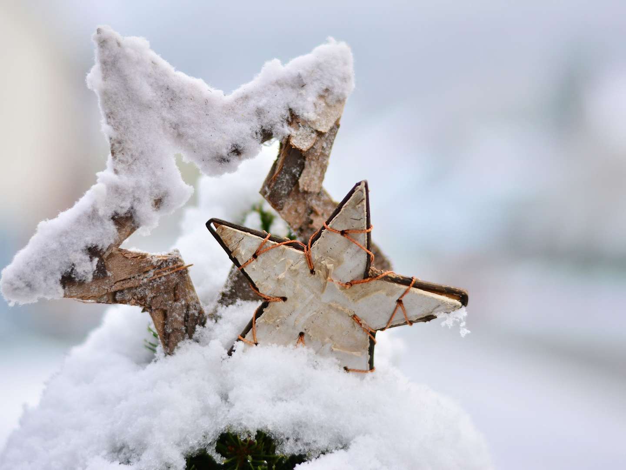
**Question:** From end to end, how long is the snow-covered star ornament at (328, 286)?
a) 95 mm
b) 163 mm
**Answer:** a) 95 mm

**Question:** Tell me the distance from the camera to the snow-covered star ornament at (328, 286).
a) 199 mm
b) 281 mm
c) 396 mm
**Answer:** a) 199 mm

